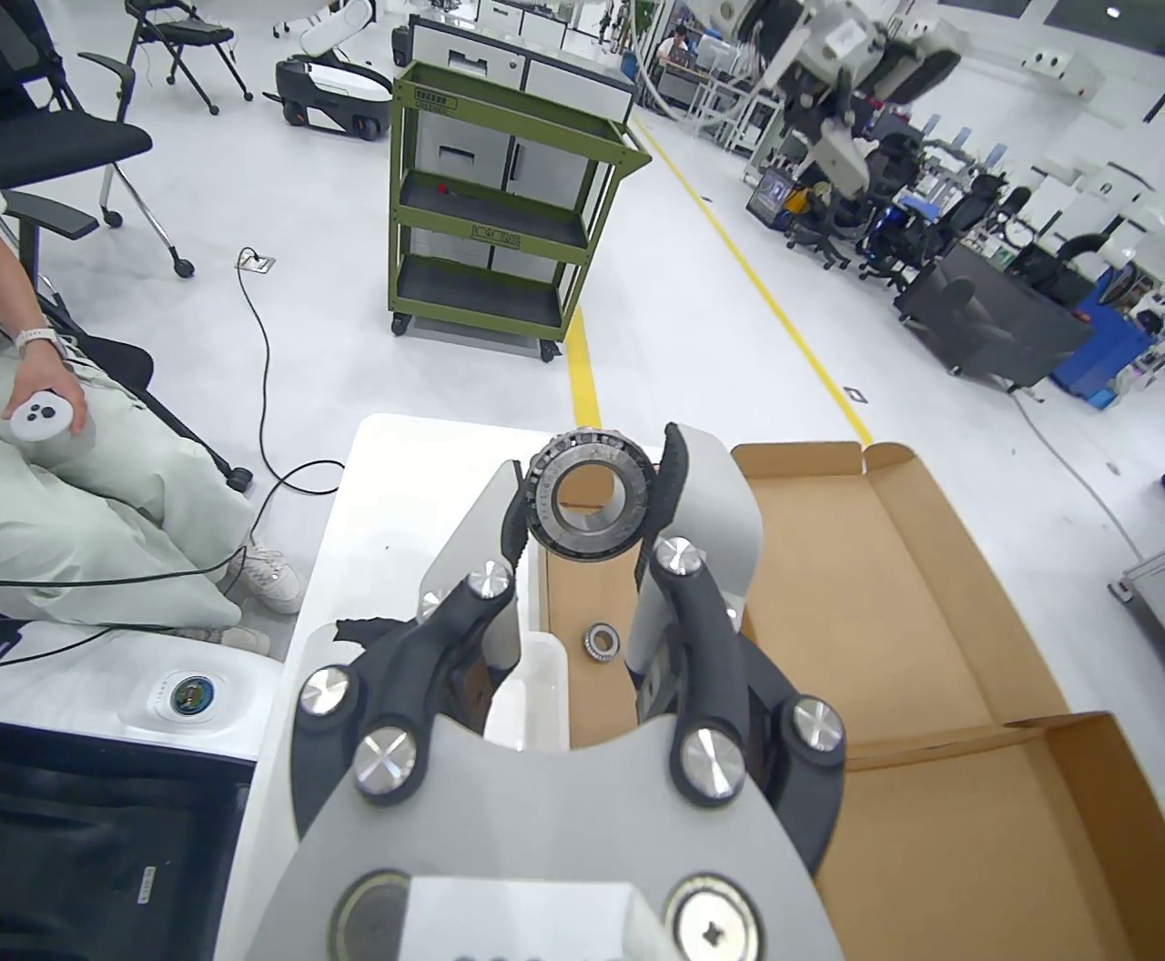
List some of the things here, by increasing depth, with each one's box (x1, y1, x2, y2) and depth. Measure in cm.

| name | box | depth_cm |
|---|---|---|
| white shoe | [169, 626, 271, 656] | 77.5 |
| white shoe | [224, 537, 306, 615] | 85.7 |
| green tool cart | [389, 61, 651, 361] | 158.6 |
| black office chair | [125, 0, 254, 116] | 225.6 |
| white mobile robot base | [266, 0, 392, 141] | 239.4 |
| black office chair | [859, 174, 1005, 291] | 322.3 |

